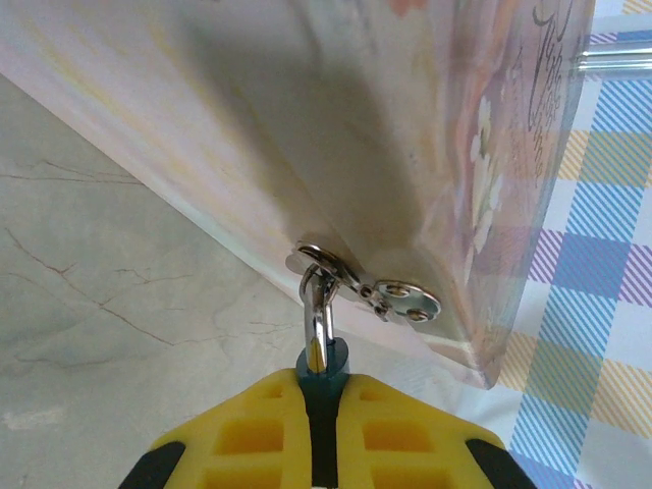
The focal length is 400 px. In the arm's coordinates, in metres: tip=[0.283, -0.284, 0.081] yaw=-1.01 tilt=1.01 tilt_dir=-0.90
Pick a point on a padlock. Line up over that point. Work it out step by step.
Padlock: pixel (324, 365)
Where the gripper would land: (155, 322)
Gap right in the image ≈ -0.003 m
Gap up in the image ≈ 0.011 m, ignoring height (the point only appears below the landing spot because of the viewpoint)
Image right, in the arm's axes = (cos(yaw), sin(yaw)) = (cos(-1.01), sin(-1.01)) = (0.532, -0.847)
Image up, in the arm's axes = (-sin(yaw), cos(yaw)) = (0.847, 0.532)
Move = gap right · image right + gap up · image up = -0.003 · (0.532, -0.847) + 0.011 · (0.847, 0.532) = (0.008, 0.008) m
Goal = tip + move = (0.283, -0.284) + (0.008, 0.008) = (0.291, -0.276) m
Distance to move = √(0.008² + 0.008²) = 0.011 m
Lined up before moving (within 0.02 m)? 0.011 < 0.02, so yes
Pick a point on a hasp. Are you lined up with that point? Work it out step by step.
Hasp: pixel (392, 297)
Where the gripper would land: (155, 322)
Gap right in the image ≈ 0.007 m
Gap up in the image ≈ 0.026 m
Image right, in the arm's axes = (cos(yaw), sin(yaw)) = (cos(-1.01), sin(-1.01)) = (0.532, -0.847)
Image up, in the arm's axes = (-sin(yaw), cos(yaw)) = (0.847, 0.532)
Move = gap right · image right + gap up · image up = 0.007 · (0.532, -0.847) + 0.026 · (0.847, 0.532) = (0.026, 0.008) m
Goal = tip + move = (0.283, -0.284) + (0.026, 0.008) = (0.309, -0.276) m
Distance to move = √(0.026² + 0.008²) = 0.027 m
Lined up (within 0.02 m)? 0.027 ≥ 0.02, so no
